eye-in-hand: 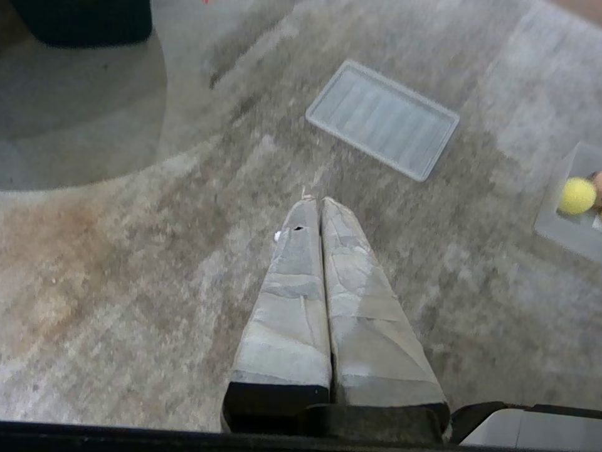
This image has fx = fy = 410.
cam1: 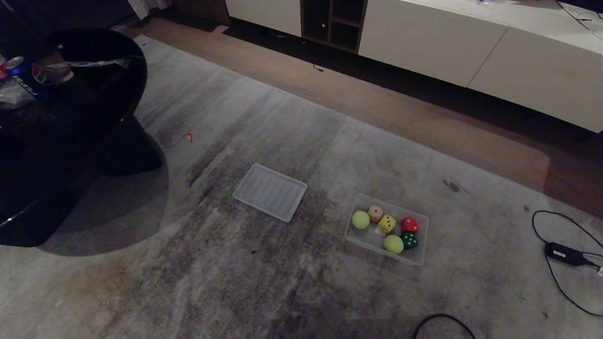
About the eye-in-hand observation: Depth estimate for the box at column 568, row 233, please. 74.5 cm
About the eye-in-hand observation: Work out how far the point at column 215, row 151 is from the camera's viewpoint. 76.8 cm
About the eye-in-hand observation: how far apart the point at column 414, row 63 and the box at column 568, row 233 45.8 cm
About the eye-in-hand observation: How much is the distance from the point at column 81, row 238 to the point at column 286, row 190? 37.0 cm
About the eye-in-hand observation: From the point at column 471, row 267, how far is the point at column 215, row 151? 51.1 cm
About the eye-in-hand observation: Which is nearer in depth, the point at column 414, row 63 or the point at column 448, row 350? the point at column 448, row 350
